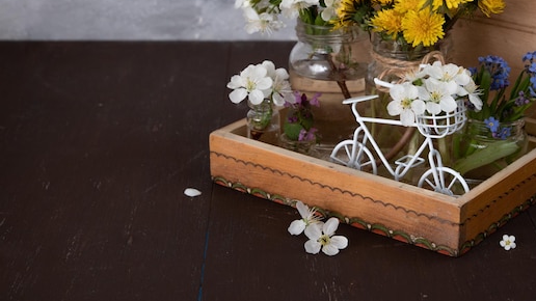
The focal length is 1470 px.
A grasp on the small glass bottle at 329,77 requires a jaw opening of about 4.7 centimeters.
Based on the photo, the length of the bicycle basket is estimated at 2.9 centimeters.
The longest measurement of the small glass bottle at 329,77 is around 8.2 centimeters.
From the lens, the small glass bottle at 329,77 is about 91.5 centimeters away.
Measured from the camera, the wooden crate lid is 90.5 centimeters away.
